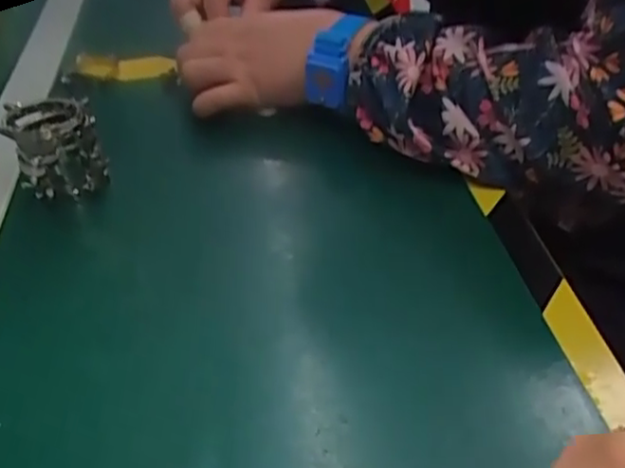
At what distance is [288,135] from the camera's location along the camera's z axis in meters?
0.469

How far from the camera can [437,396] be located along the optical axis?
490mm

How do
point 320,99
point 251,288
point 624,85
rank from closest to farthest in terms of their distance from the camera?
point 624,85
point 320,99
point 251,288

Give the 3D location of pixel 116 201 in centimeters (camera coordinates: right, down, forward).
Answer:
(-13.1, -2.2, 44.6)

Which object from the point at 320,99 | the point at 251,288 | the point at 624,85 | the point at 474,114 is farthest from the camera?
the point at 251,288

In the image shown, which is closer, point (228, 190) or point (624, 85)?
point (624, 85)

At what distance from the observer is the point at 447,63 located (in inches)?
15.85

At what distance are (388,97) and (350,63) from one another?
0.142ft

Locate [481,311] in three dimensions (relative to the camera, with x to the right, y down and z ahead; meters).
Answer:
(0.116, 0.053, 0.463)

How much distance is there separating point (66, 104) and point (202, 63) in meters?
0.098

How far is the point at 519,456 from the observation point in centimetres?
48.5

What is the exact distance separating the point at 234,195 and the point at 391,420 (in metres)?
0.201

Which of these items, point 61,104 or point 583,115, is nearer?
point 583,115

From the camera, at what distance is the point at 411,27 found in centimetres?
41.8

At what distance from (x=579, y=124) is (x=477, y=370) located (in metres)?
0.201

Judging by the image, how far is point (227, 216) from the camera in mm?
473

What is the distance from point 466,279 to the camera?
453 mm

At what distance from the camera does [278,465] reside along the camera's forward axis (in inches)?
19.62

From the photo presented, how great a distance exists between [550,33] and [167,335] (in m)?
0.323

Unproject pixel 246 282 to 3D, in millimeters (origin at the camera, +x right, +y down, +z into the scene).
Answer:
(-48, 35, 487)

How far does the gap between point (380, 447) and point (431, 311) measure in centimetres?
11.4

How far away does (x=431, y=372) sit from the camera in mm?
487

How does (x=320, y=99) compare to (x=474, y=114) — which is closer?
(x=474, y=114)
